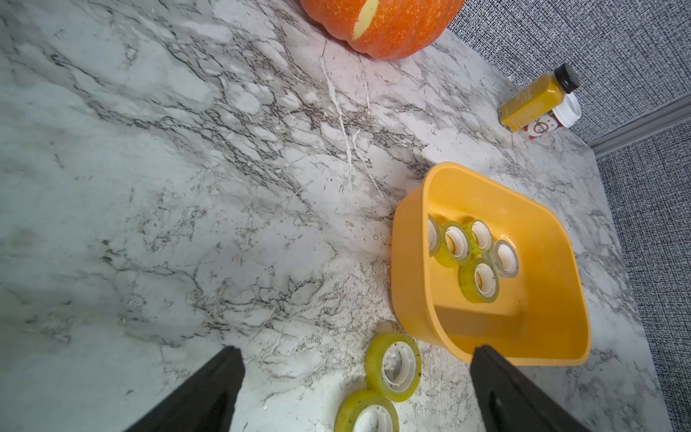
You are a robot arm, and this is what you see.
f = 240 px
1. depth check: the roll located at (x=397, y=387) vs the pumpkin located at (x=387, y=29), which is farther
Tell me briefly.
the pumpkin
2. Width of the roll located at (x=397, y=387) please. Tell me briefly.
4.9 cm or so.
